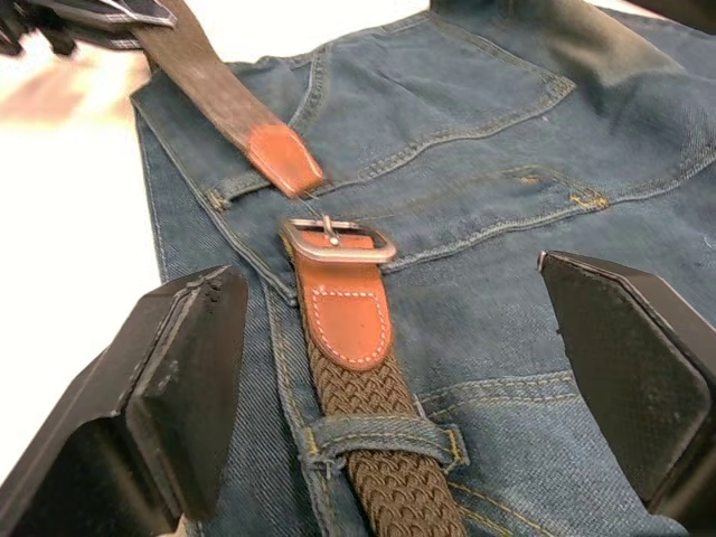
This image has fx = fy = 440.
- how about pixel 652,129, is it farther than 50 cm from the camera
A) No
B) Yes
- A
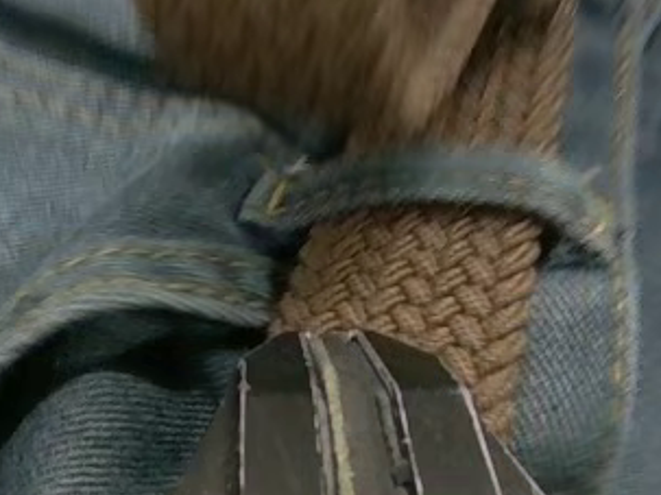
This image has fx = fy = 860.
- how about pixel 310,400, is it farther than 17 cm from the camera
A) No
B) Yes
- A
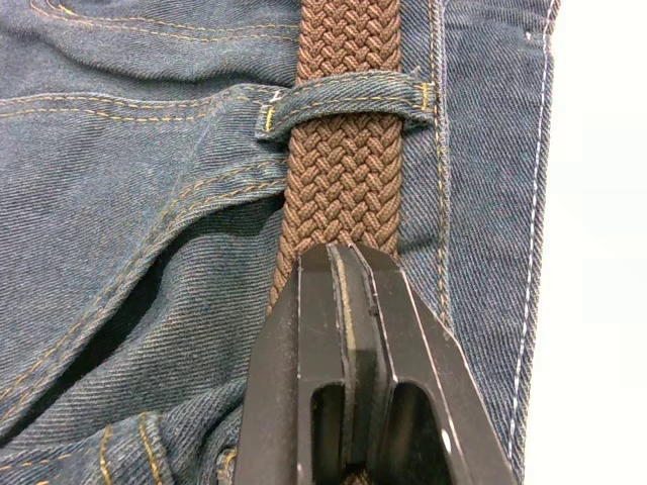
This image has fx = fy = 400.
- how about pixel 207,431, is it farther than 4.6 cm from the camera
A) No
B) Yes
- B
